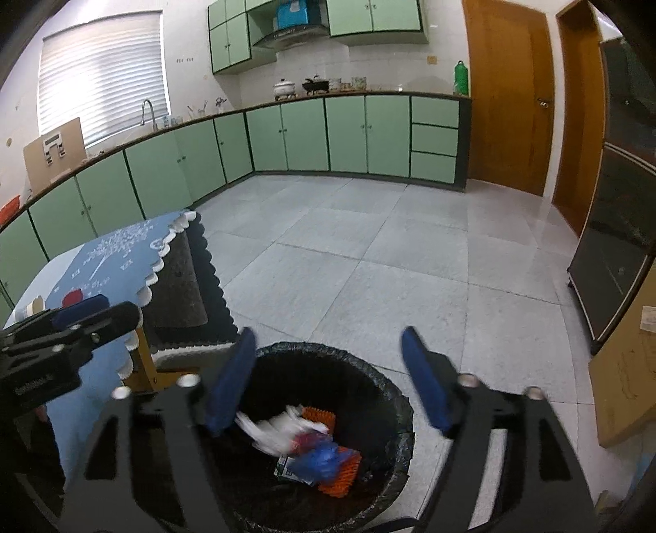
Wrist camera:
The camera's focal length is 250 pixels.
the point at (448, 146) vs the point at (117, 309) nearer camera ... point at (117, 309)
more distant of the point at (318, 229) / the point at (375, 478) ... point at (318, 229)
the point at (377, 265) depth estimate (meters) ... 1.089
the point at (224, 336) camera depth (meters) ... 0.709
lens-to-point at (280, 218) distance (meters) ... 1.559
the point at (117, 309) → the point at (280, 218) length (meters) ... 1.504
the point at (375, 478) to the point at (377, 265) straight line (meters) ... 0.891
